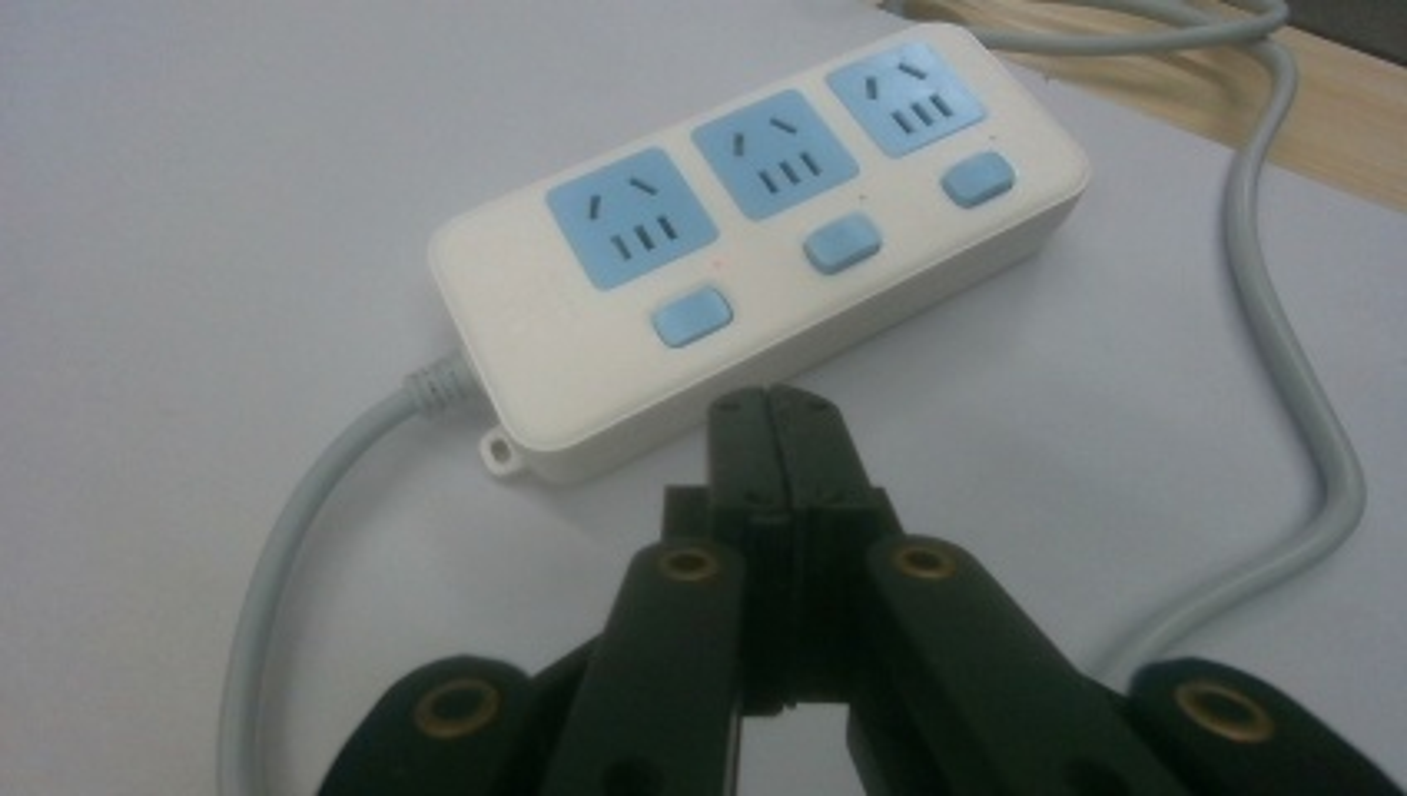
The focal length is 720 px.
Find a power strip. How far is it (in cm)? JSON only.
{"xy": [675, 273], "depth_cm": 17.5}
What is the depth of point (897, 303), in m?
0.186
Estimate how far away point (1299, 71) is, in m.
0.267
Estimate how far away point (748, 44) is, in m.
0.245
